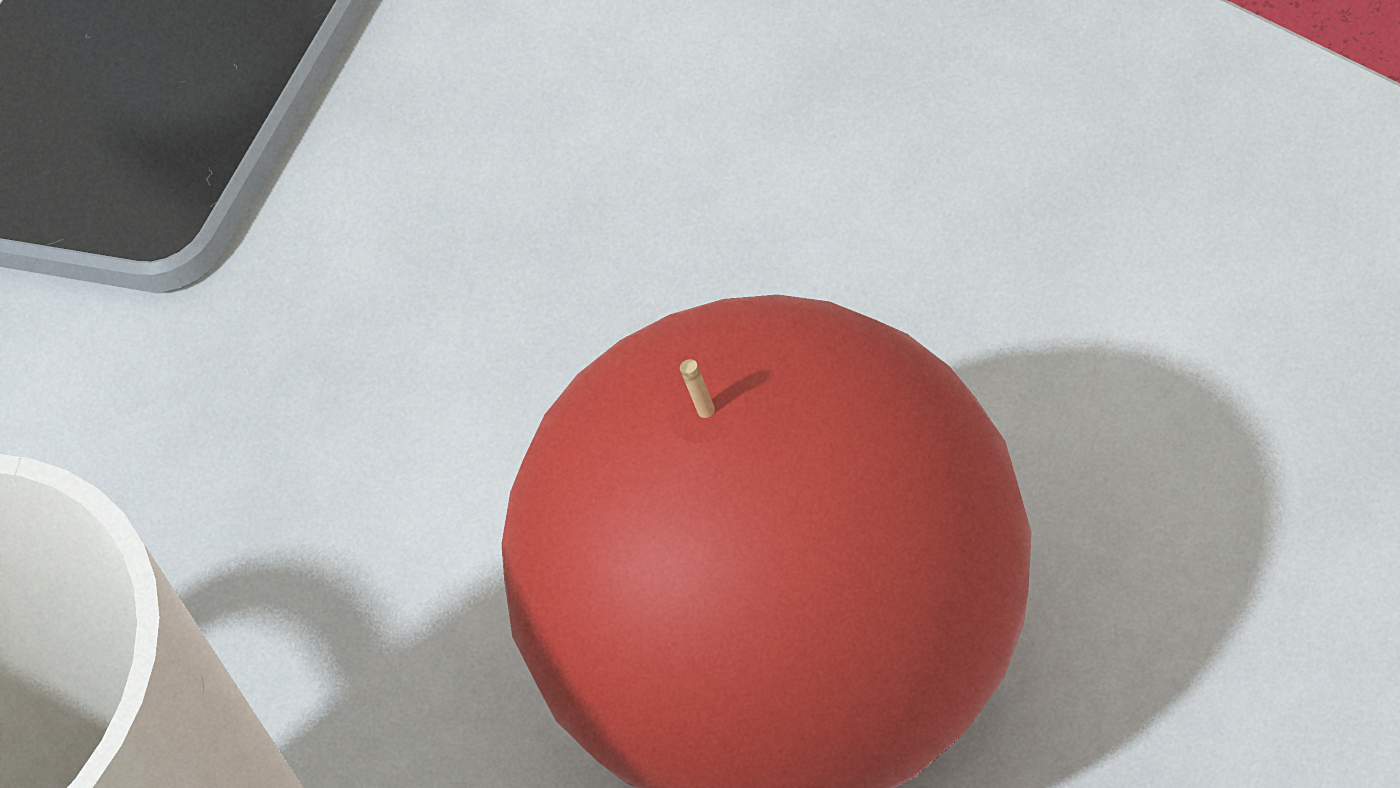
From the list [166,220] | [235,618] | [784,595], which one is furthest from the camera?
[166,220]

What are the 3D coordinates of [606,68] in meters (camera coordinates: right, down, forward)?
(-0.018, -0.061, 0.618)

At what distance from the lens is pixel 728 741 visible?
46.2 centimetres

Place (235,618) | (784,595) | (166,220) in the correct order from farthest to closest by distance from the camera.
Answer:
(166,220) > (235,618) > (784,595)

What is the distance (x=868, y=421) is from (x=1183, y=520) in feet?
0.27

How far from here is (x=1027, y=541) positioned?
0.48 meters

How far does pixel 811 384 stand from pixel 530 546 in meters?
0.05

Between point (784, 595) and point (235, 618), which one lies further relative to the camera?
point (235, 618)

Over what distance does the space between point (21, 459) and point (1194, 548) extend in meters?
0.19

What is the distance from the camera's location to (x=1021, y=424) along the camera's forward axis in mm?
542

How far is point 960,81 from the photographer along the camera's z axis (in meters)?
0.59

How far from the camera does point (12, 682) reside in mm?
484

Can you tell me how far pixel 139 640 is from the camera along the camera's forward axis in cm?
41.9

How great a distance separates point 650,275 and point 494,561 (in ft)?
0.21

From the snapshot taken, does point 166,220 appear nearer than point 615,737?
No

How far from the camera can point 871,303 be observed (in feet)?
1.86

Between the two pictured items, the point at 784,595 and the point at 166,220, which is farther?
the point at 166,220

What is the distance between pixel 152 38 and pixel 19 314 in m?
0.06

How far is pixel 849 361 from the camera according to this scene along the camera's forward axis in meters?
0.47

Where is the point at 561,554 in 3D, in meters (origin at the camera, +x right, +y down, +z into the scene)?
(-0.020, 0.023, 0.467)

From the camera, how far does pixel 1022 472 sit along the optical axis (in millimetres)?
536

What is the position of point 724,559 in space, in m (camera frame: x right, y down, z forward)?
(0.003, 0.023, 0.454)

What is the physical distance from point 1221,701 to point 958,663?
55 mm
